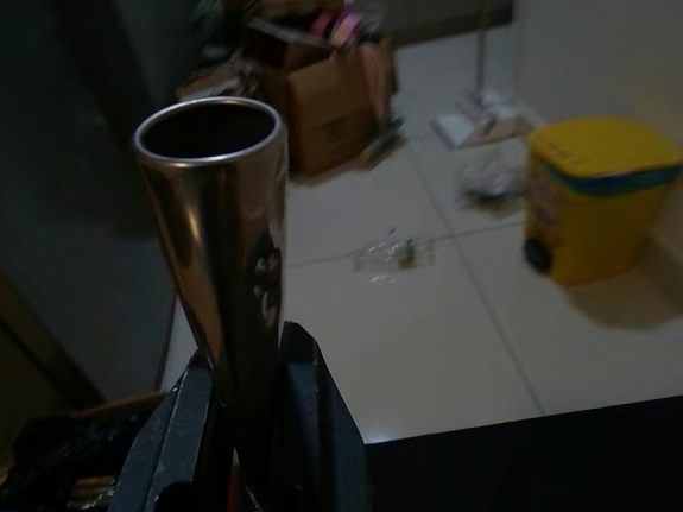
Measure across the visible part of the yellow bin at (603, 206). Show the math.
Actual span ≈ 32.1 cm
Edges: (601, 277), (606, 118)
Span in pixels = sqrt((606 - 601)^2 + (277 - 118)^2) = 159 px
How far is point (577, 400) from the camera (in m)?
0.826
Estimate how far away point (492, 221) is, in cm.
121.8
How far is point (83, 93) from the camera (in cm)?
91.2
